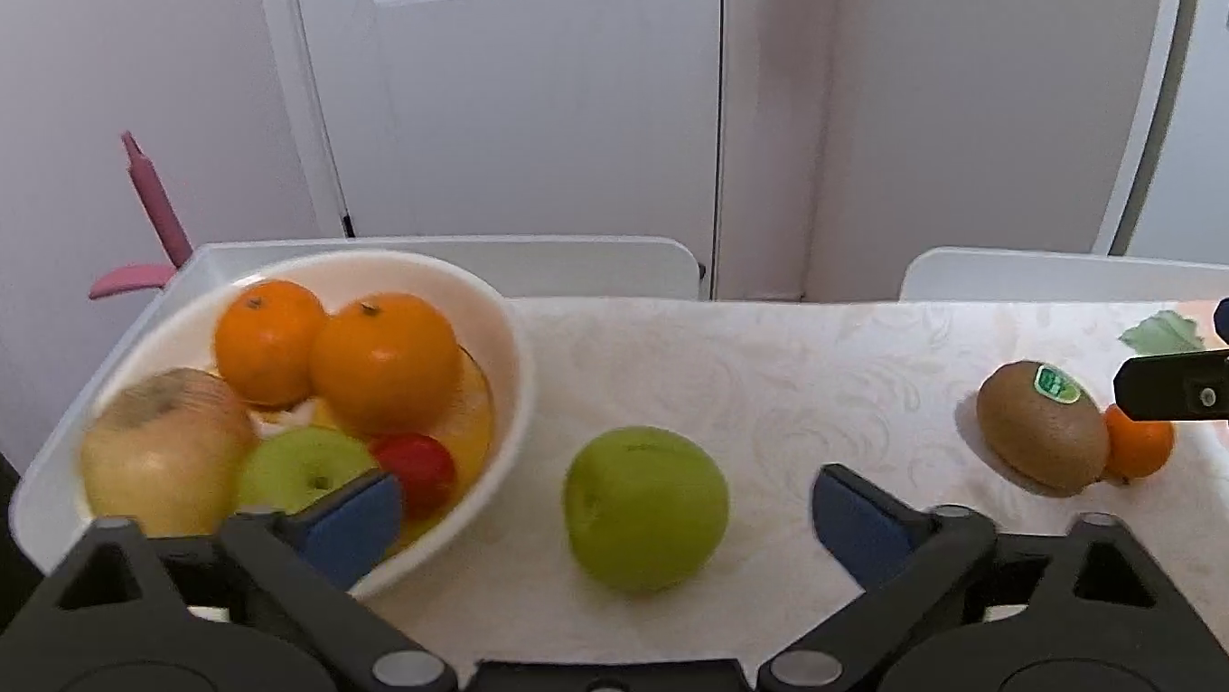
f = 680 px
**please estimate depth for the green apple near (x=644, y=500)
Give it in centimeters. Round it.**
about 20cm

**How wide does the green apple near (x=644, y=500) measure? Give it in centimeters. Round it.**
about 5cm

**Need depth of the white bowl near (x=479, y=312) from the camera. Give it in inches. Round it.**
about 12in

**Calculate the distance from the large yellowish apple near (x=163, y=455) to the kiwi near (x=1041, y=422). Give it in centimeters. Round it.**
about 31cm

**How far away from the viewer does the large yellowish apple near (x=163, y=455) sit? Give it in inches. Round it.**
about 7in

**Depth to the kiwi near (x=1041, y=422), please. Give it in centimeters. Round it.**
about 22cm

